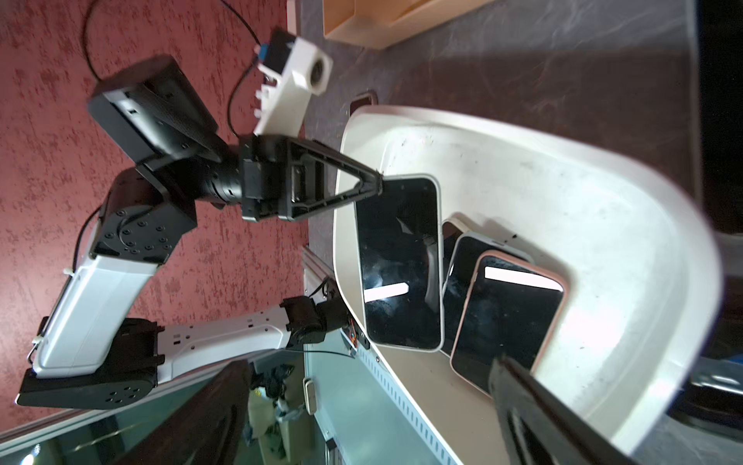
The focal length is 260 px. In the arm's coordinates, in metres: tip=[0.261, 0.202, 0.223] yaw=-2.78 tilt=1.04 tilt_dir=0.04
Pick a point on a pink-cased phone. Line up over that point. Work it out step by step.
Pink-cased phone: pixel (510, 319)
Going straight down, the gripper lands at: (598, 271)
Gap right in the image ~ -0.053 m
Gap up in the image ~ -0.057 m
Image right, in the arm's axes = (cos(yaw), sin(yaw)) = (cos(-2.78), sin(-2.78)) = (-0.935, -0.354)
Image up, in the arm's axes = (-sin(yaw), cos(yaw)) = (0.354, -0.935)
Move = gap right * image right + gap up * image up = -0.053 * (-0.935, -0.354) + (-0.057) * (0.354, -0.935) = (0.029, 0.072) m
New position = tip + move = (0.261, 0.202) + (0.029, 0.072) = (0.290, 0.274) m
Length of the move = sqrt(0.029**2 + 0.072**2) = 0.078 m
Lined up before the move (within 0.02 m)? 0.078 >= 0.02, so no
